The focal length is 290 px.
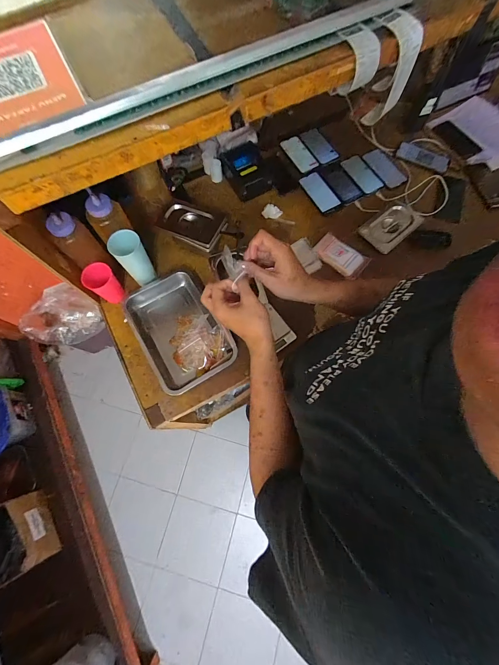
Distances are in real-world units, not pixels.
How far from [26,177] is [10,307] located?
3.610 ft

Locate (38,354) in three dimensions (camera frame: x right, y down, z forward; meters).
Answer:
(-1.073, 0.113, 1.483)

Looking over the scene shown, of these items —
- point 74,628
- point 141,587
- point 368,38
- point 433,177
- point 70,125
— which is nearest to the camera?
point 70,125

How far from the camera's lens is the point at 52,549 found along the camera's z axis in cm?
112.4

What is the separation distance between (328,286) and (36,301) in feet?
4.459

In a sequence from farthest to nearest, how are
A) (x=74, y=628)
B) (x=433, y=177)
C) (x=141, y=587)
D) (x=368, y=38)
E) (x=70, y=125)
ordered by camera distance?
1. (x=141, y=587)
2. (x=74, y=628)
3. (x=433, y=177)
4. (x=368, y=38)
5. (x=70, y=125)

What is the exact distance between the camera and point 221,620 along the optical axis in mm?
1410

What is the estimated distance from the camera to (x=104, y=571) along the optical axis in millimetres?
1250

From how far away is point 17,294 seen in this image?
49.44 inches

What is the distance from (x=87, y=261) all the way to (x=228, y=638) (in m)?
1.776

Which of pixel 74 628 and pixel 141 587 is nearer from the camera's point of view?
pixel 74 628

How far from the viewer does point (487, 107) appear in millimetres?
989

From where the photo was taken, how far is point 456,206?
0.891 meters

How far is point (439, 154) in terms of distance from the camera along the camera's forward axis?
94.5cm

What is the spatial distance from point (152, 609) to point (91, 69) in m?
1.902

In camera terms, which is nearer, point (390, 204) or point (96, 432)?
point (390, 204)

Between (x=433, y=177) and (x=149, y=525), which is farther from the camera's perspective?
(x=149, y=525)

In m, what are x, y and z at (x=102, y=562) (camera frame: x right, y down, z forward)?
(-0.635, 0.992, 1.258)

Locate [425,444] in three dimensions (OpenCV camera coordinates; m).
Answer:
(0.113, 0.072, 0.188)

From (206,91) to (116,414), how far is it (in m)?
1.511

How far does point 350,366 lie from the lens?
1.017 feet

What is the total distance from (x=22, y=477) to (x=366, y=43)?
172.4 cm

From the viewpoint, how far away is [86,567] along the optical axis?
47.16 inches
